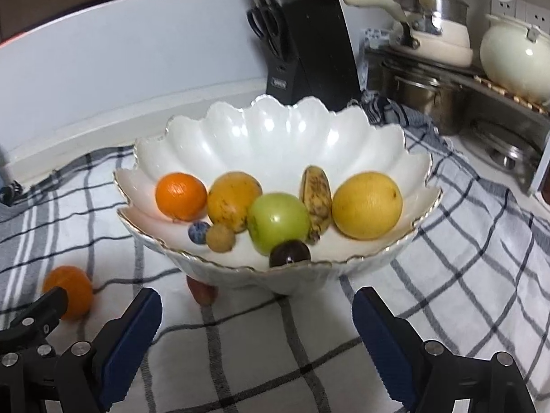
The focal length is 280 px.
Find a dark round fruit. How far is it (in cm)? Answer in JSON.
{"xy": [289, 252], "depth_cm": 18.5}
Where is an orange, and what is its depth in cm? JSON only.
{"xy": [180, 195], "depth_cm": 23.1}
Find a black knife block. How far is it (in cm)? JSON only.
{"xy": [319, 64], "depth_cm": 38.1}
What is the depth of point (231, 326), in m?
0.184
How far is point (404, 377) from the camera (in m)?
0.062
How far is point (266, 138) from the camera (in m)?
0.345
